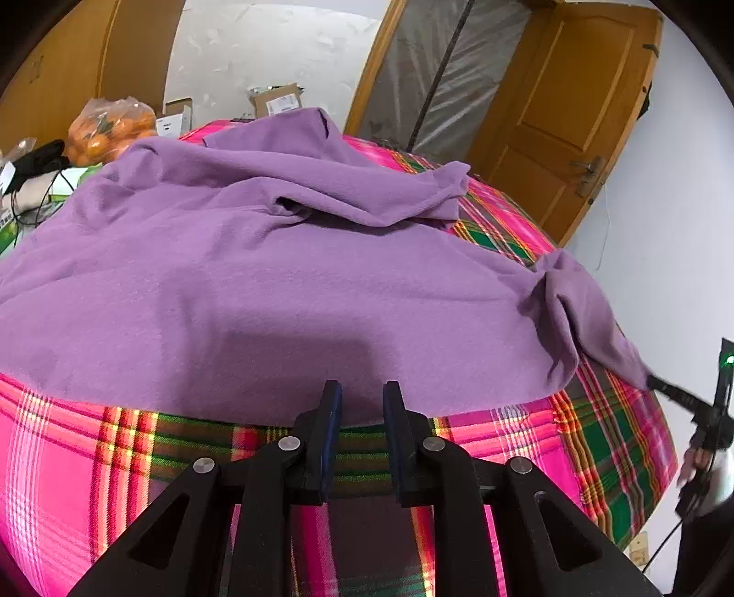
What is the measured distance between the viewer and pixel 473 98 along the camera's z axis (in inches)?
50.68

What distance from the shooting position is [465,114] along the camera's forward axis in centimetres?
137.1

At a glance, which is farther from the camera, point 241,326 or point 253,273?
point 253,273

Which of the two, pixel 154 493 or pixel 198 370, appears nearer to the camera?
pixel 154 493

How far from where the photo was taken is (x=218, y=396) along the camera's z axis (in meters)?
0.11

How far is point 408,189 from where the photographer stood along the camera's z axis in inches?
8.58

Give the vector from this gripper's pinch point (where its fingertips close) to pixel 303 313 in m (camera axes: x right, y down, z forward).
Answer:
(-0.034, -0.036, 0.022)

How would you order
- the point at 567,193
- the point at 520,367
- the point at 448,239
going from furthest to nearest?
the point at 567,193 → the point at 448,239 → the point at 520,367

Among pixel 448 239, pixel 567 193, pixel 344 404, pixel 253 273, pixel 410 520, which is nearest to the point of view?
pixel 410 520

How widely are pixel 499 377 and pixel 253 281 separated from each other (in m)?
0.17

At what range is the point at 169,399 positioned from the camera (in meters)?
0.10

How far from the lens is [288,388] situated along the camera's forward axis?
0.12 metres

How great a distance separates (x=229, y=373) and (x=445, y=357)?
4.79 inches

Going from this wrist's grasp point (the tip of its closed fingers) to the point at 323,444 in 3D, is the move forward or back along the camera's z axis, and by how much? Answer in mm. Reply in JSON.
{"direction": "back", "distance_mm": 51}

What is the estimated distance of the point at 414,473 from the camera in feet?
0.23

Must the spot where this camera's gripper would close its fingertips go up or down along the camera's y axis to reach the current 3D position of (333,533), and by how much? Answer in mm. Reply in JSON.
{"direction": "down", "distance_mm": 52}

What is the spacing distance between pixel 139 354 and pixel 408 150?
1821 millimetres

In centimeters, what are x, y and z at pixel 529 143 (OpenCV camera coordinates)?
(79.6, -83.9, 101.7)

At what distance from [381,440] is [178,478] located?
0.298ft

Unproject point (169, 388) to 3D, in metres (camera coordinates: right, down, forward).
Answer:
(-0.089, 0.033, 0.103)

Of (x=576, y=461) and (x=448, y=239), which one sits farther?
(x=448, y=239)

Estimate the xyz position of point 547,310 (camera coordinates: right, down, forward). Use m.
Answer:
(0.172, -0.005, 0.227)

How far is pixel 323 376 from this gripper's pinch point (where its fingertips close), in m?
0.02

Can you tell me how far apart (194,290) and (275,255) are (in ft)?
0.20

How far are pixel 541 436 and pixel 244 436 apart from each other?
0.573ft

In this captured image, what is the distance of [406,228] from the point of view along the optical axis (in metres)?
0.24

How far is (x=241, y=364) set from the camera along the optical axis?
0.404 ft
